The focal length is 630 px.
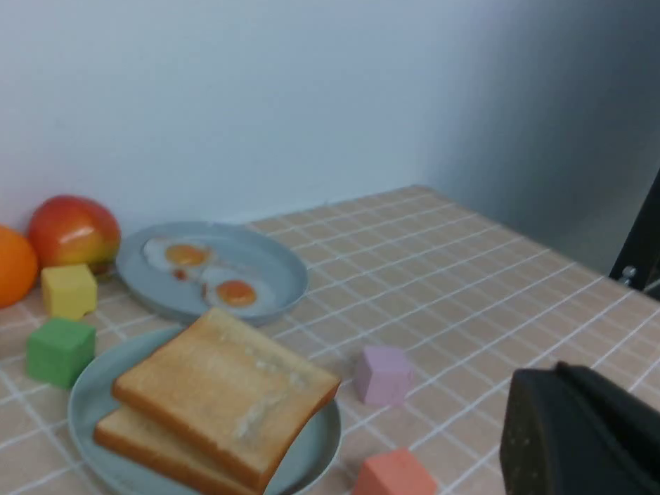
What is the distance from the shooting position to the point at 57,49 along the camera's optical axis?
0.52 m

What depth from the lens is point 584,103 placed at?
4.621 feet

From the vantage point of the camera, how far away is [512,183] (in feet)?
4.33

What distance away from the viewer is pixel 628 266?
920mm

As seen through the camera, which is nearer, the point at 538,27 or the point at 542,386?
the point at 542,386

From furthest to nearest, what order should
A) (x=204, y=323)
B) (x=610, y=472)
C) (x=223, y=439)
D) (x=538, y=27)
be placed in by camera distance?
(x=538, y=27) > (x=204, y=323) > (x=223, y=439) > (x=610, y=472)

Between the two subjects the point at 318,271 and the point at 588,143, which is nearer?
the point at 318,271

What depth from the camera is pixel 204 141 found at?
676 mm

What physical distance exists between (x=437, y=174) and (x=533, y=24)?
11.68 inches

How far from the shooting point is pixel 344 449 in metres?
0.46

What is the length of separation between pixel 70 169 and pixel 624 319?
25.29 inches

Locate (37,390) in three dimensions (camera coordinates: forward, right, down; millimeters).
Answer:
(443, -207, 101)

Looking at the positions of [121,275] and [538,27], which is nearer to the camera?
[121,275]

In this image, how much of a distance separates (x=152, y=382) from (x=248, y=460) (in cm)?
8.4

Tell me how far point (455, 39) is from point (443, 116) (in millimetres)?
120

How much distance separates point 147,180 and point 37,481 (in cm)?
33.9

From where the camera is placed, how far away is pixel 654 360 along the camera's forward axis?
699 millimetres

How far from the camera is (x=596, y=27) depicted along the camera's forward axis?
50.03 inches

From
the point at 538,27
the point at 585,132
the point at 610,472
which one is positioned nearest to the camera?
the point at 610,472

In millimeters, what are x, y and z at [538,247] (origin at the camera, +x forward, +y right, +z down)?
(935, 301, 1)

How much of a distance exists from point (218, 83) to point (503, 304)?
40.6cm

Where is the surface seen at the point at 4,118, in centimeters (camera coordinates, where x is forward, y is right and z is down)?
(51.0, -26.4, -10.5)

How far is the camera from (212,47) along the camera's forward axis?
0.63 m
